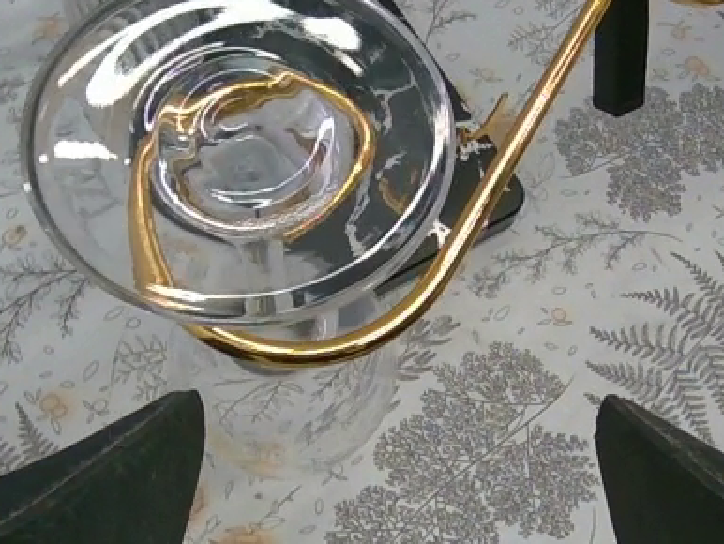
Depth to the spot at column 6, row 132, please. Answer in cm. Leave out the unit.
42.4
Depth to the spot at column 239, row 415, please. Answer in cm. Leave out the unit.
37.3
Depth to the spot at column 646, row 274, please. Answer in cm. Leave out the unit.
41.5
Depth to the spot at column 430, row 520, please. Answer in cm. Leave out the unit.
35.9
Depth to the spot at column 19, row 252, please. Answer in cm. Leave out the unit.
39.9
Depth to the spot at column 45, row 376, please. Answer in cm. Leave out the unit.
37.6
